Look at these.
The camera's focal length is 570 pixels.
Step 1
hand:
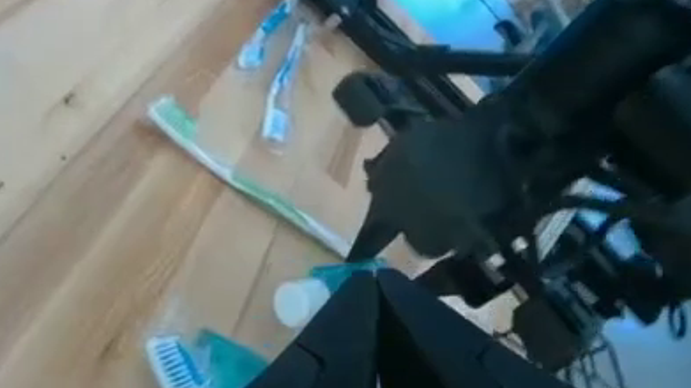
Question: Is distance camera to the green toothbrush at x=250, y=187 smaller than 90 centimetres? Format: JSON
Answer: {"result": true}

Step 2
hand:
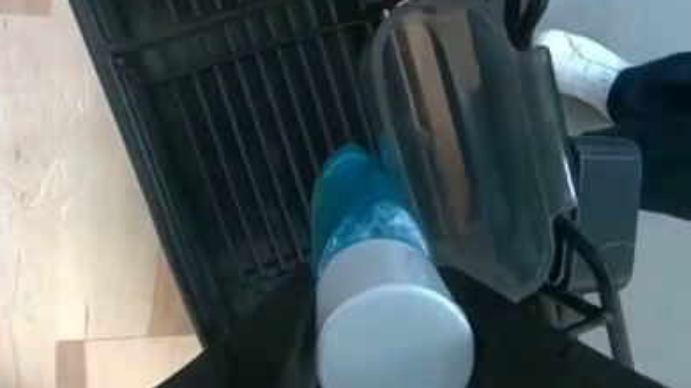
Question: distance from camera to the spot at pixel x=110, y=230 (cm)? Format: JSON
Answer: {"result_cm": 17.4}

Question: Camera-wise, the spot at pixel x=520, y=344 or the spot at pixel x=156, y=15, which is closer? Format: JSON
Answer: {"result": "spot at pixel x=520, y=344"}

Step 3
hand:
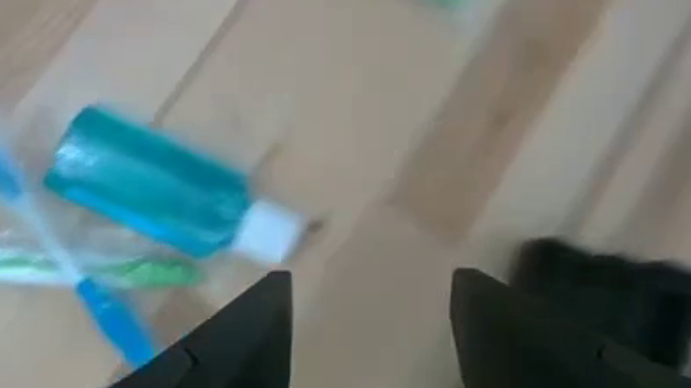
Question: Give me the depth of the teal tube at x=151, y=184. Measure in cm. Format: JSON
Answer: {"result_cm": 20.3}

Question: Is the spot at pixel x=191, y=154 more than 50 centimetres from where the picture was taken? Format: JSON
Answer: {"result": false}

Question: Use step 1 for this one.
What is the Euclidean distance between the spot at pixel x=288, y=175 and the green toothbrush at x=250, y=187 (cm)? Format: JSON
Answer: {"result_cm": 4.8}

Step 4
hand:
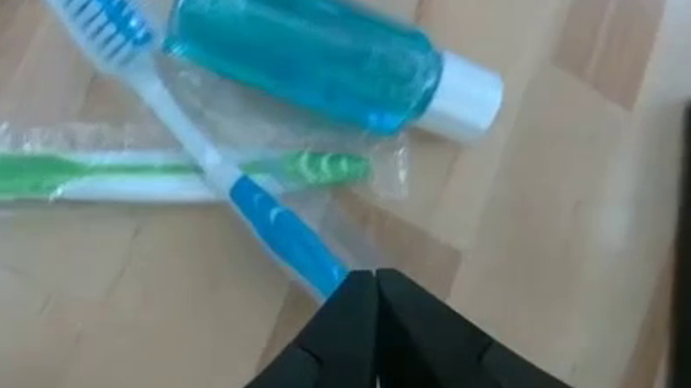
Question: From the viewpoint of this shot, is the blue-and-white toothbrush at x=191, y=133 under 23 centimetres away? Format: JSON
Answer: {"result": true}

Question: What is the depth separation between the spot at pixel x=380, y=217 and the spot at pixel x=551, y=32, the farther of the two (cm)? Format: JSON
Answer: {"result_cm": 2.9}

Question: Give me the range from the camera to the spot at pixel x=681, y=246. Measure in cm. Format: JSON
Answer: {"result_cm": 20.9}

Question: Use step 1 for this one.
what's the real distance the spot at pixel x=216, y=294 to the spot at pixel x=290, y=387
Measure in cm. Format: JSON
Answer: {"result_cm": 26.9}

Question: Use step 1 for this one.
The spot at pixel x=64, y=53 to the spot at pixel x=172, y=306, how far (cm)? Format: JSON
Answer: {"result_cm": 16.4}

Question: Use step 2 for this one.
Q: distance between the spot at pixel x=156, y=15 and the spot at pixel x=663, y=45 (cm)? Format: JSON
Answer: {"result_cm": 123.9}

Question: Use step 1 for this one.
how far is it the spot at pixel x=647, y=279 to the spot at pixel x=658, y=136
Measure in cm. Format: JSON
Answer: {"result_cm": 64.3}

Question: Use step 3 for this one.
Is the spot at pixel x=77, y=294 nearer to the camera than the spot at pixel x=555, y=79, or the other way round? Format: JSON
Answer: {"result": "spot at pixel x=77, y=294"}

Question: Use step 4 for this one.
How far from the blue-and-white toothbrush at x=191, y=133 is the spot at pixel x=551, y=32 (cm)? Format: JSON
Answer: {"result_cm": 13.0}

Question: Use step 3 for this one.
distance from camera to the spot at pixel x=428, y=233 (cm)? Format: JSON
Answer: {"result_cm": 24.4}

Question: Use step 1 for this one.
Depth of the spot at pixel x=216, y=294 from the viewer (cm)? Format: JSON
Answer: {"result_cm": 32.0}

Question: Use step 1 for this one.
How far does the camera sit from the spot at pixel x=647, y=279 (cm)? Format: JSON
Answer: {"result_cm": 76.8}

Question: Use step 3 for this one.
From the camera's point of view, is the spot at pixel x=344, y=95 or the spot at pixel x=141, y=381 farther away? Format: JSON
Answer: {"result": "spot at pixel x=344, y=95"}

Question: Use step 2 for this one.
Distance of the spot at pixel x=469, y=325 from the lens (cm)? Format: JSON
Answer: {"result_cm": 8.2}

